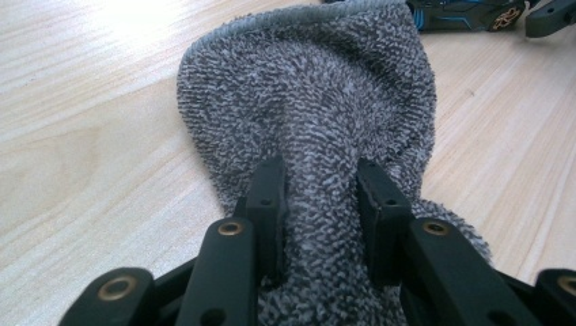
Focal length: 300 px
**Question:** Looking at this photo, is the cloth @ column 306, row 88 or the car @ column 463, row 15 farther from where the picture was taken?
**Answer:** The farther one is the car.

